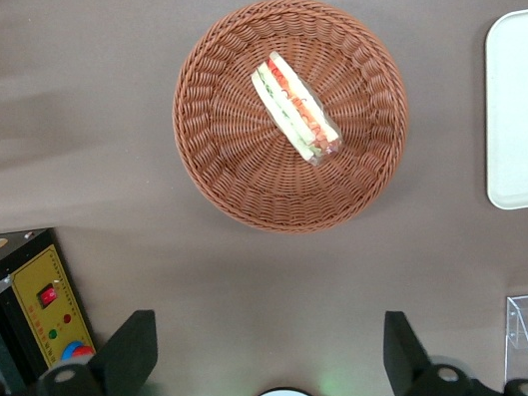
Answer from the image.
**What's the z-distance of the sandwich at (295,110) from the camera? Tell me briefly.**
In camera coordinates, the sandwich at (295,110) has a depth of 43.9cm.

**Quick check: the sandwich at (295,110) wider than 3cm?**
yes

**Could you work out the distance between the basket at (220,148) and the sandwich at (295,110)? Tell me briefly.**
The 3D distance between the basket at (220,148) and the sandwich at (295,110) comes to 15.5cm.

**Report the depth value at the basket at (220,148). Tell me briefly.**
The basket at (220,148) has a depth from the camera of 54.5cm.

